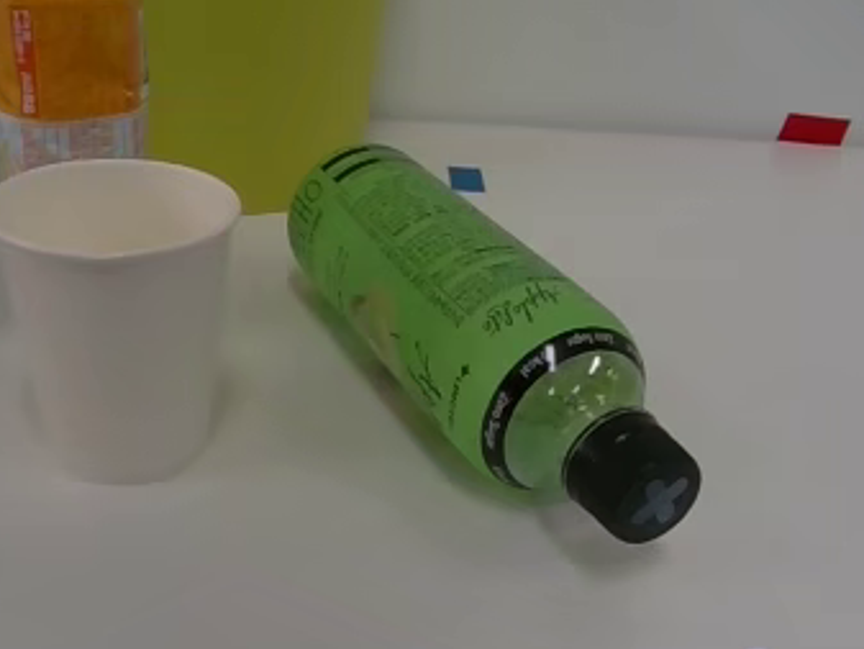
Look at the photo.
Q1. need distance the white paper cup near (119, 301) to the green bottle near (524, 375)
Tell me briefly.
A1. Close to 4.4 inches.

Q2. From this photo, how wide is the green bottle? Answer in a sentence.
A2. I'd say 2.4 inches.

